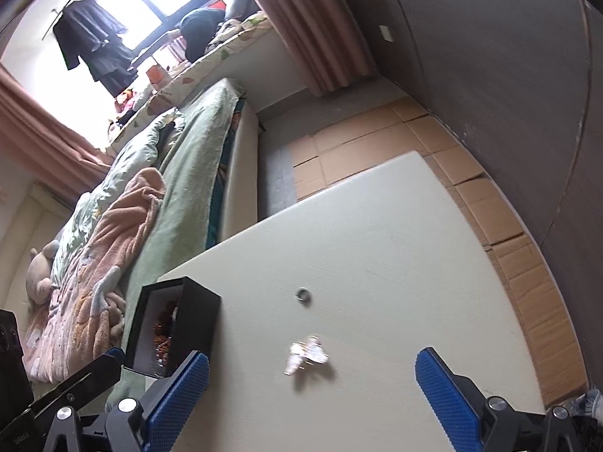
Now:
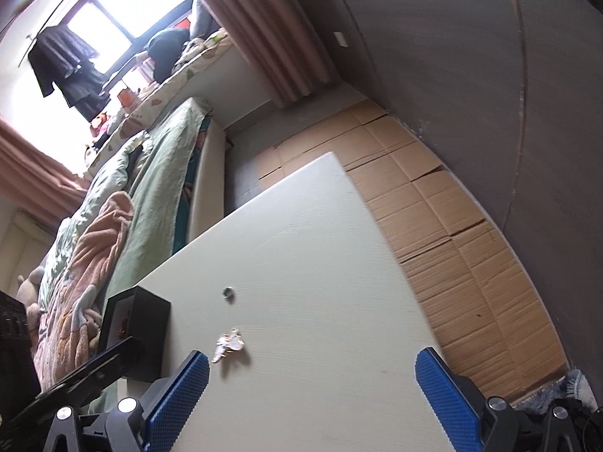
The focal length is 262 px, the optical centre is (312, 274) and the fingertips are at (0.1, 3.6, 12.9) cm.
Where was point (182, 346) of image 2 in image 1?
[237, 347]
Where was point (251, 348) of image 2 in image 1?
[335, 361]
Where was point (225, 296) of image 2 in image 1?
[300, 298]
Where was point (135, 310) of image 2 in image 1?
[183, 303]
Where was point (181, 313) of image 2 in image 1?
[236, 310]
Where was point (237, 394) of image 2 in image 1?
[315, 410]
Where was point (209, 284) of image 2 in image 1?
[276, 281]
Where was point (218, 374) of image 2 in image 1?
[290, 386]
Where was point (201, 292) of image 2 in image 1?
[264, 289]
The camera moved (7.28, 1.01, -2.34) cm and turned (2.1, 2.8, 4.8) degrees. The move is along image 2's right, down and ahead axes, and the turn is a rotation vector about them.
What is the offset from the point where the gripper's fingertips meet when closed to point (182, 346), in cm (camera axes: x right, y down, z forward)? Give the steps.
Match in image 1: (237, 347)
Lens distortion: too large to triangulate
Depth ≈ 28.0 cm
Right of the camera ≈ -15.6 cm
Down from the camera ≈ 8.7 cm
From the fingertips = (right, down, depth) - fingertips = (-15.6, 8.7, 28.0) - (0.1, 3.6, 12.9) = (-15.7, 5.1, 15.1) cm
If I closed now, would that point be between the fingertips? no
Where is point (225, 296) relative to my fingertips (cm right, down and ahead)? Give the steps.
Match in image 1: (300, 298)
Lens distortion: small
Corrected for the turn = (300, 298) rotated by (-2.1, -2.8, -4.8) degrees = (290, 309)
Disparity in x = 290 - 225 = 65 px
Pixels from centre = 290 - 312 = -22 px
Depth = (focal length · move right - pixels from centre · move ahead) / disparity = (262 · 7.28 - (-22) · (-2.34)) / 65 = (1907.36 - 51.48) / 65 = 1855.88 / 65 = 28.6 cm
Right of the camera ≈ -9.8 cm
Down from the camera ≈ 2.5 cm
From the fingertips = (right, down, depth) - fingertips = (-9.8, 2.5, 28.6) - (0.1, 3.6, 12.9) = (-9.9, -1.1, 15.7) cm
If I closed now, would that point be between the fingertips? no
